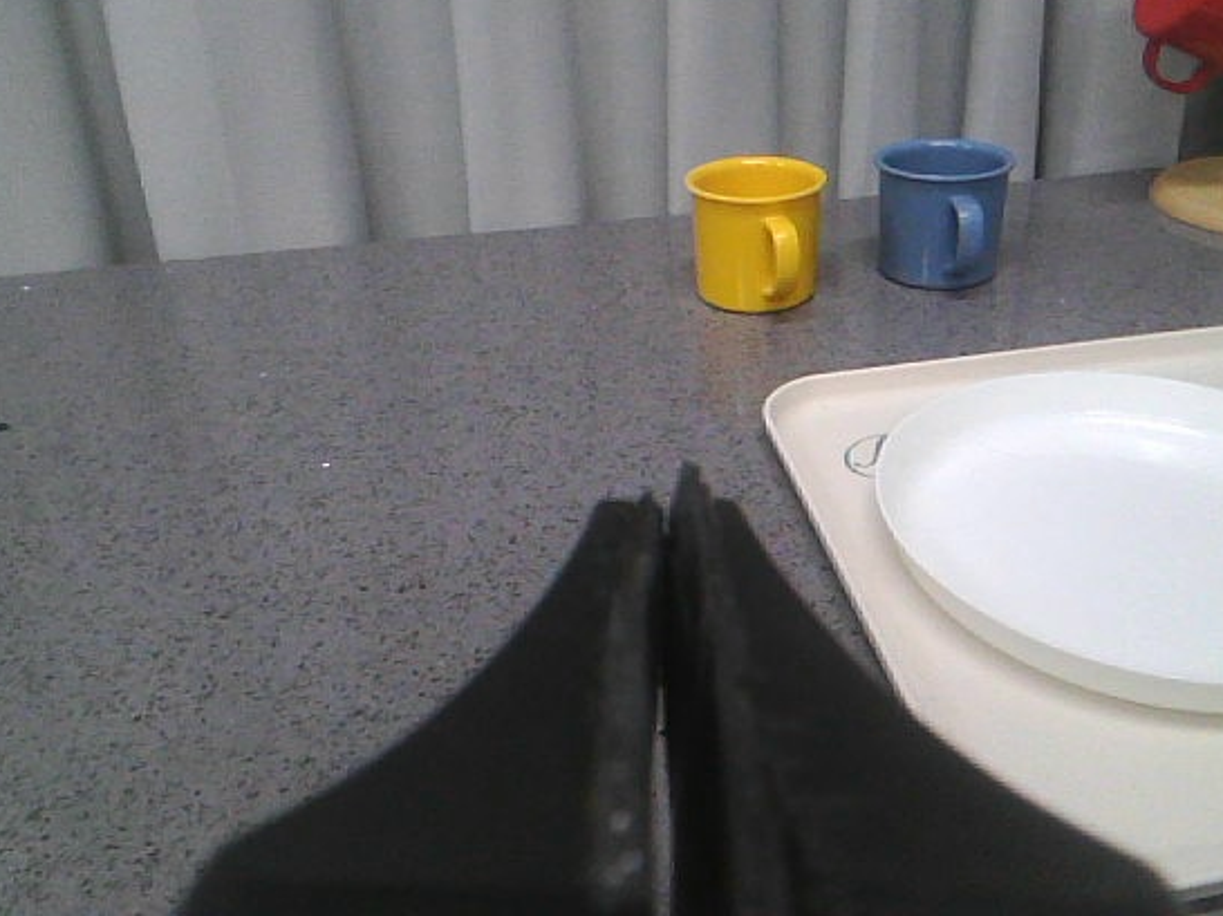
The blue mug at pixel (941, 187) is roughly 6.5 centimetres across.
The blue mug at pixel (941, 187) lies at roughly 58.1 centimetres from the camera.
